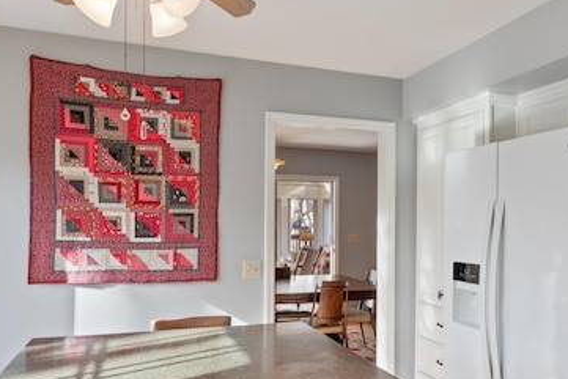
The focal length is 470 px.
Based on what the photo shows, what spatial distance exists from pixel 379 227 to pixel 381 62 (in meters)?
1.13

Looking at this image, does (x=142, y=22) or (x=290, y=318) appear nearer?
(x=142, y=22)

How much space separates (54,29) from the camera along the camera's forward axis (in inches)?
103

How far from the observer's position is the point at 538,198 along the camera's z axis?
202 centimetres

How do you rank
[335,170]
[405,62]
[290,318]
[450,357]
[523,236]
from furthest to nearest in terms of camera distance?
1. [335,170]
2. [290,318]
3. [405,62]
4. [450,357]
5. [523,236]

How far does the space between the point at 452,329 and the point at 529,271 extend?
2.12 ft

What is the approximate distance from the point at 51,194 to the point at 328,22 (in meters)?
1.76

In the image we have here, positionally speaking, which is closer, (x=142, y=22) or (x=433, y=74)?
(x=142, y=22)

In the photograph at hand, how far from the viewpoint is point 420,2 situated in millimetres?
2265

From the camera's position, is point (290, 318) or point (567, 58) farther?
point (290, 318)

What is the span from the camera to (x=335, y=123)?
322cm

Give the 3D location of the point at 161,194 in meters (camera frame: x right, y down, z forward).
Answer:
(-0.73, 0.03, 2.78)

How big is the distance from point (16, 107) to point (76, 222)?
694mm

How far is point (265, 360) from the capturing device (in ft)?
4.89

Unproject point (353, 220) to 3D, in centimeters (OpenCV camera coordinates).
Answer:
(100, 47, 671)

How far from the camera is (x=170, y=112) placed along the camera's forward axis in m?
2.83

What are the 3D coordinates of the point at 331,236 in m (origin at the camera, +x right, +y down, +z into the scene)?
(0.68, 0.69, 6.70)

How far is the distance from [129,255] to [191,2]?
5.45ft

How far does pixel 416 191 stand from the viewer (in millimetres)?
3359

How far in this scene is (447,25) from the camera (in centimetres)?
253

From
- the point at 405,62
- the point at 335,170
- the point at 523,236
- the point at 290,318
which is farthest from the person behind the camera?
the point at 335,170

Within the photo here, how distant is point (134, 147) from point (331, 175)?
4.17 m

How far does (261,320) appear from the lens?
293 cm
